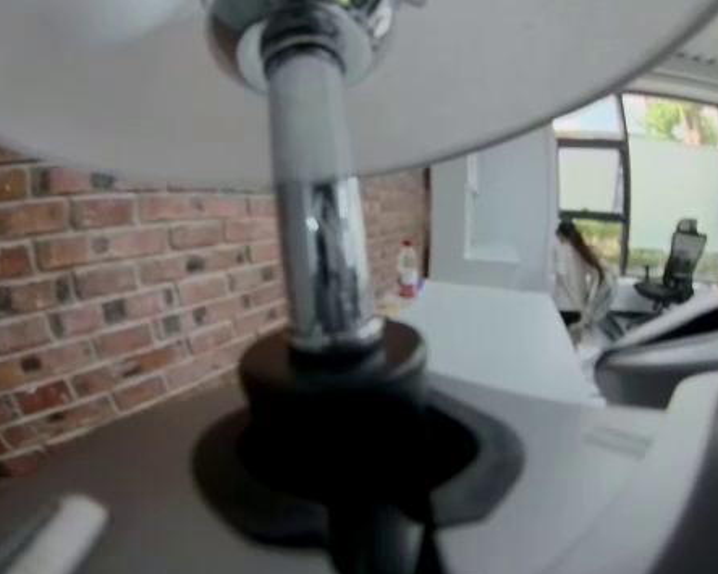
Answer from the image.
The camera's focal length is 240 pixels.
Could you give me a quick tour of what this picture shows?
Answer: A shiny metal post with a black base stands in the foreground beneath a large pale, rounded surface. Behind it are a brick wall and a long white table with a bottle on it. On the right, a person with long dark hair leans forward near an office chair and large windows.
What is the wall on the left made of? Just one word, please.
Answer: Brick
Calculate the distance from the chrome stem at (324, 236) to pixel (393, 243). Measure in m. Tell me briefly.
Answer: About 1.25 meters, straight-line.
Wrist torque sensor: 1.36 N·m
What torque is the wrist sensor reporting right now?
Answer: 1.36 N·m
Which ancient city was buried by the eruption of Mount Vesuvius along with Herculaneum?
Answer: Pompeii was buried along with Herculaneum in AD 79.
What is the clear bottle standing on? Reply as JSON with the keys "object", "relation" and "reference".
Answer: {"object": "clear bottle", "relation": "on", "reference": "white table"}
